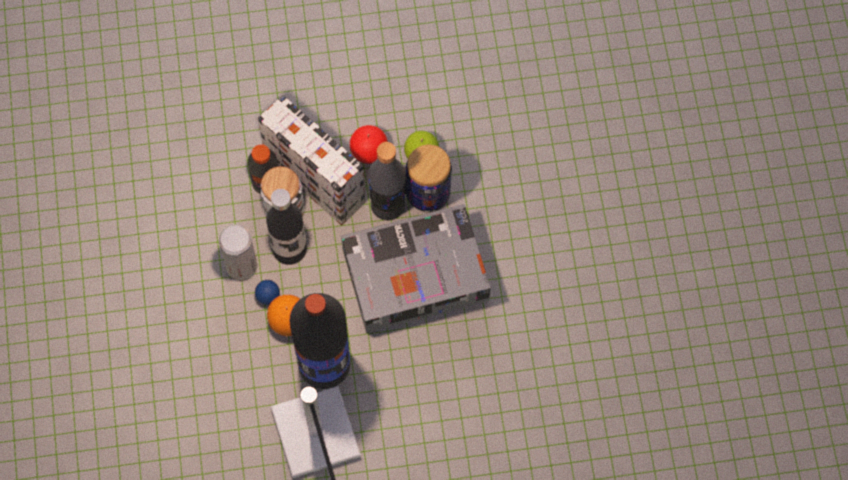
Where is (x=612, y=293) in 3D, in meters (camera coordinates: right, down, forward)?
(0.319, 0.090, 3.004)

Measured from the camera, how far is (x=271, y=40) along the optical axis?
3167 millimetres

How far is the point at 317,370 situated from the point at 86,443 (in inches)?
15.97

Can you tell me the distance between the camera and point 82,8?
3186 millimetres

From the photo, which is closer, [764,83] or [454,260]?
[454,260]

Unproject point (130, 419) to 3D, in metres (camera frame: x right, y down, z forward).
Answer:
(-0.482, 0.295, 2.919)

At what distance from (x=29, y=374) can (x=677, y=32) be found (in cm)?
127.8

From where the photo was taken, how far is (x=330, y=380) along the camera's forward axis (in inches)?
114.20

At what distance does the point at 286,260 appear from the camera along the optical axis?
2.996m

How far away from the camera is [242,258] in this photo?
2.907 metres

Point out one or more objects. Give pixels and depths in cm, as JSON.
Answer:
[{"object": "can", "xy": [238, 252], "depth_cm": 288.3}]

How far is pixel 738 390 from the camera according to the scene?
2945 millimetres

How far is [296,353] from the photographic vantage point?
9.288 feet

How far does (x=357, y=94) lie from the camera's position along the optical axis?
10.272 ft

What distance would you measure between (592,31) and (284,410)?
88.2 cm

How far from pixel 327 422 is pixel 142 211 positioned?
1.631ft
